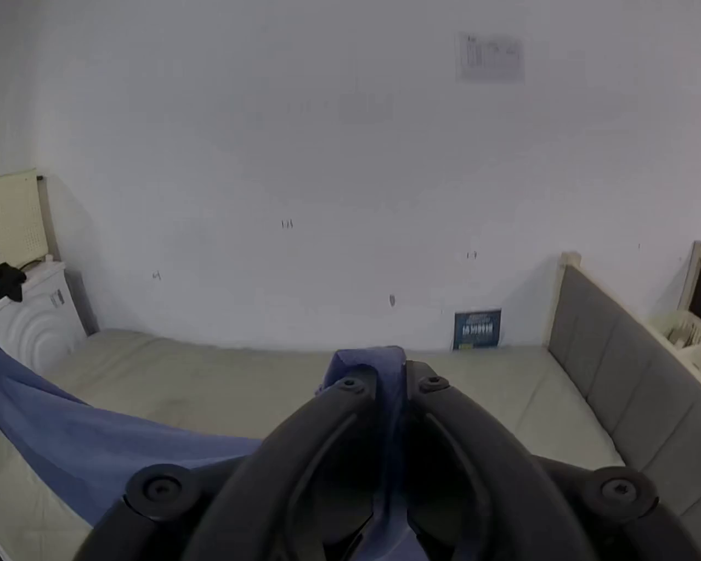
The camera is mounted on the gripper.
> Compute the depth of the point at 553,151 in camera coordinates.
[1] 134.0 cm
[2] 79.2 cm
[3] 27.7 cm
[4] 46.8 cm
2
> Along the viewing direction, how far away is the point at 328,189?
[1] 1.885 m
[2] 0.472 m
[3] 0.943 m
3
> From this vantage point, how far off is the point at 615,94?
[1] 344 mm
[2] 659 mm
2
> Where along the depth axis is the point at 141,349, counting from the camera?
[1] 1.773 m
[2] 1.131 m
2
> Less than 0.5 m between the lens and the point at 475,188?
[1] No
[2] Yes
1
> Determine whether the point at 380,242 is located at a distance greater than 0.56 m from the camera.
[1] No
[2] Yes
2
